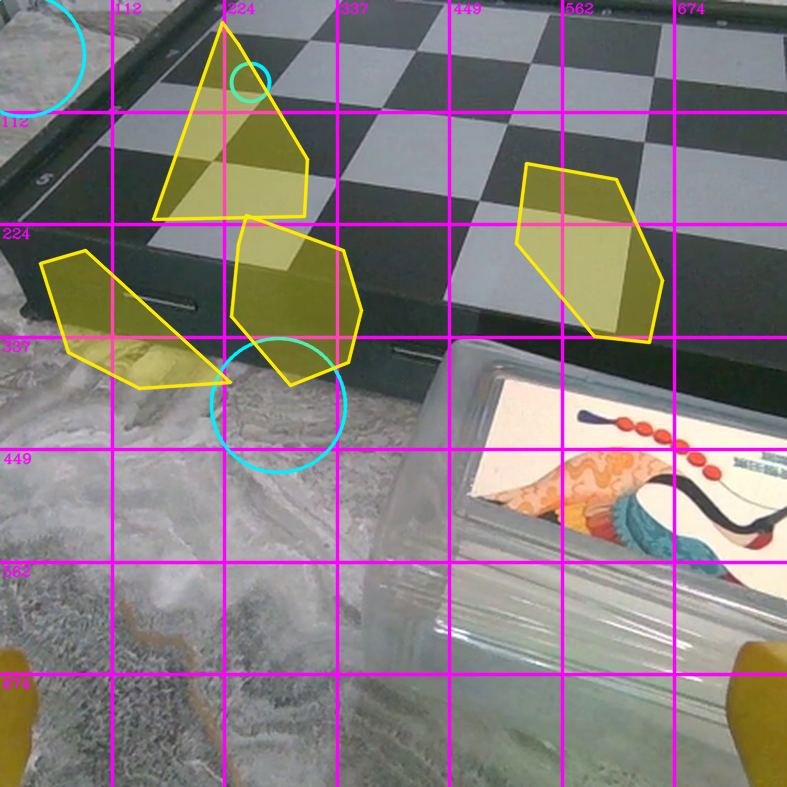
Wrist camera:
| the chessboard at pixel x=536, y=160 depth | 19.6cm |
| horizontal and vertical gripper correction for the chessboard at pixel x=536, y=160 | right 4.5cm, up 5.5cm |
